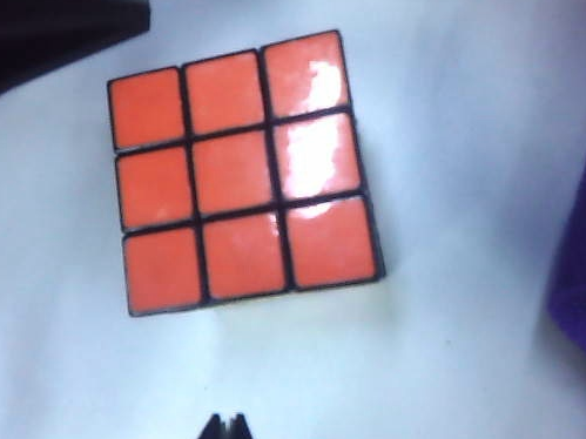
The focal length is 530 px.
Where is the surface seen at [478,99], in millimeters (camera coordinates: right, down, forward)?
(59, -39, 173)

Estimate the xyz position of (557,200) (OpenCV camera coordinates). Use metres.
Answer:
(0.080, -0.006, 0.165)

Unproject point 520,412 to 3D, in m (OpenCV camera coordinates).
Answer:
(0.066, 0.056, 0.158)

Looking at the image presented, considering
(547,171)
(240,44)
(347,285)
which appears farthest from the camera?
(240,44)

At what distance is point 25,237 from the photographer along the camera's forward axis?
0.637 ft

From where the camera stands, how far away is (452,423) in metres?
0.161

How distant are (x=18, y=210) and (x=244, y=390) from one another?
0.107m

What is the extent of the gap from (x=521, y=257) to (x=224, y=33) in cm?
12.5

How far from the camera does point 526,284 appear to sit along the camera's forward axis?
163mm

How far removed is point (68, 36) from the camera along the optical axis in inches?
4.90

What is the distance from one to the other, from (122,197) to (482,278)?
0.108 meters

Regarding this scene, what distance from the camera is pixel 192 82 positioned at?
4.97 inches

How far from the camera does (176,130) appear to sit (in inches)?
4.96

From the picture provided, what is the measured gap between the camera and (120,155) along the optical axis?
0.128 m

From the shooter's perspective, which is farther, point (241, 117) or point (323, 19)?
point (323, 19)

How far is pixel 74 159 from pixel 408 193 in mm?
120

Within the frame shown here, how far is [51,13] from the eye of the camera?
0.118 meters

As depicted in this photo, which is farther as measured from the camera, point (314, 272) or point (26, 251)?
point (26, 251)

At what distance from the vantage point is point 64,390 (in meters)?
0.183

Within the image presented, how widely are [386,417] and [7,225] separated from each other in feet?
0.491

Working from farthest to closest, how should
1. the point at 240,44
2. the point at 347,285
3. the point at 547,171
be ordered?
the point at 240,44 → the point at 547,171 → the point at 347,285

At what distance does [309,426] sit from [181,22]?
5.79 inches

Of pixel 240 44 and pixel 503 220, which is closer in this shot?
pixel 503 220
